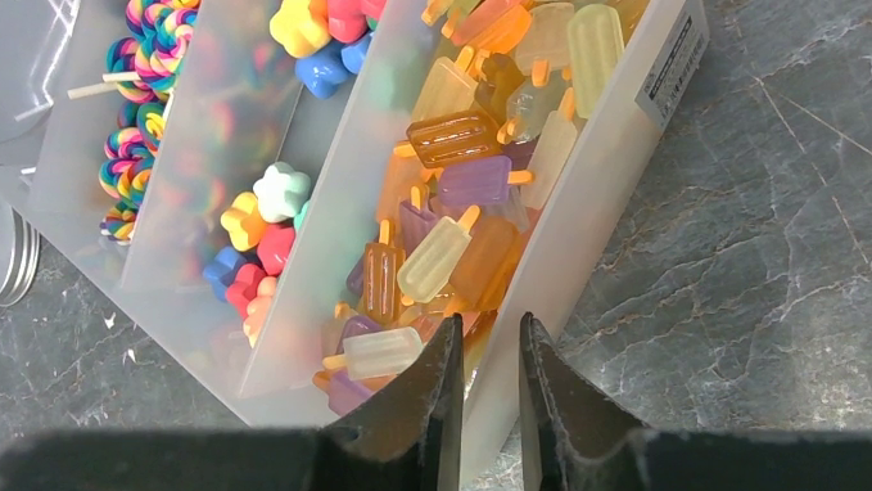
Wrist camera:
Question: How far does the translucent scoop at (12, 45) sit to either side of the jaws?
Answer: left by 22.7cm

Question: From the tips of the fingers, how far forward along the approach axis is the translucent scoop at (12, 45)?
Answer: 16.1cm

